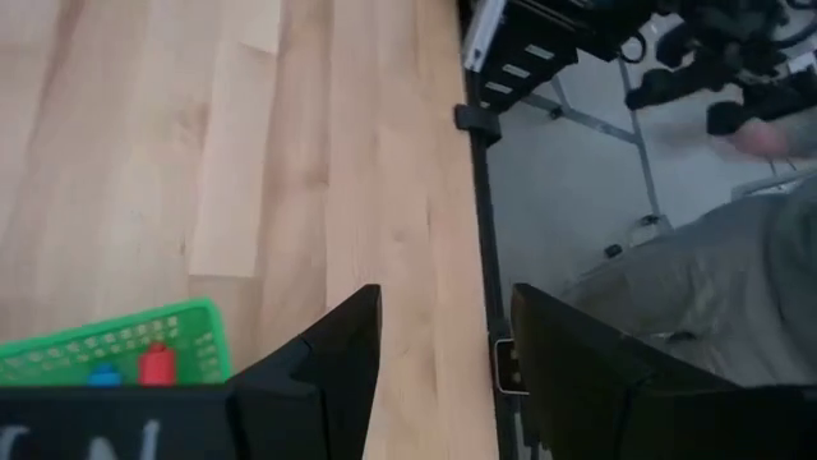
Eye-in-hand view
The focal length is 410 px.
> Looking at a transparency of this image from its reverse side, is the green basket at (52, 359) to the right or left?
right
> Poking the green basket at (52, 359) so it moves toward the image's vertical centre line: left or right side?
left
